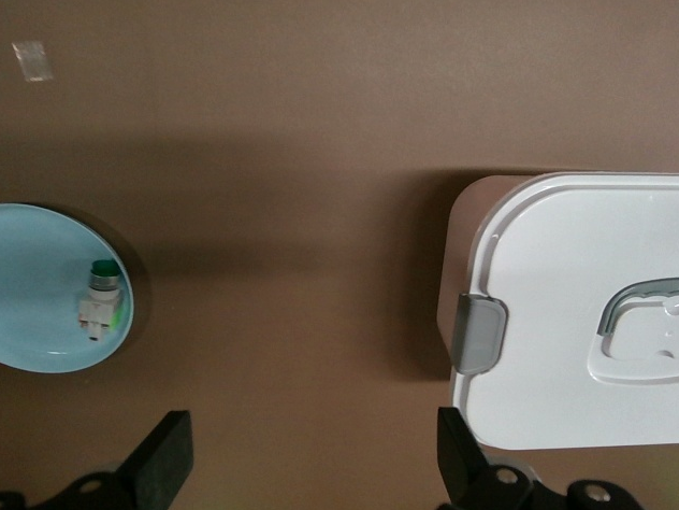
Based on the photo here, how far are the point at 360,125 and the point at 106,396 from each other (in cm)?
41.7

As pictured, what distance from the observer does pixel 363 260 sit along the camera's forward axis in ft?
1.457

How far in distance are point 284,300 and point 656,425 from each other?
36.6cm

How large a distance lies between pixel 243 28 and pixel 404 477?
565 mm

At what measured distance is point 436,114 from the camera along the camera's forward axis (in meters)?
0.396

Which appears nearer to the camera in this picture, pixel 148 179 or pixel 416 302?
pixel 148 179

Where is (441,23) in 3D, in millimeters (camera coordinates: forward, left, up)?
(369, -90, 205)

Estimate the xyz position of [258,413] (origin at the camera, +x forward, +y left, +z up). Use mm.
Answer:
(505, 99, -194)

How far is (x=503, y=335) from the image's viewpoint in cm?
30.9

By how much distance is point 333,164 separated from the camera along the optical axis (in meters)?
0.406

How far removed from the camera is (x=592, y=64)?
0.390 meters

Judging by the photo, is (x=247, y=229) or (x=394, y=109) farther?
(x=247, y=229)

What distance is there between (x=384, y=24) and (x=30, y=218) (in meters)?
0.378

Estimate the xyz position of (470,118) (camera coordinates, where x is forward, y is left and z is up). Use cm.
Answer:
(40.0, -12.6, 13.1)

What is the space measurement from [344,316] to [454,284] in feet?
0.488

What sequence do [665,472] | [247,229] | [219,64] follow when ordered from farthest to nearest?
[665,472] > [247,229] > [219,64]

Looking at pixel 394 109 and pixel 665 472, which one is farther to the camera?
pixel 665 472

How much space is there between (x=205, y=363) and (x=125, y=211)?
0.617ft

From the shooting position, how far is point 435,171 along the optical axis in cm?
41.6

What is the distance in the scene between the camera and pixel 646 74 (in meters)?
0.397

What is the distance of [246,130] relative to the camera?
1.275 ft

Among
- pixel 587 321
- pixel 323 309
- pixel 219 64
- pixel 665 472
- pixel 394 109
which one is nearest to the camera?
pixel 587 321

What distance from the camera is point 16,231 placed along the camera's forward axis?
40.4cm
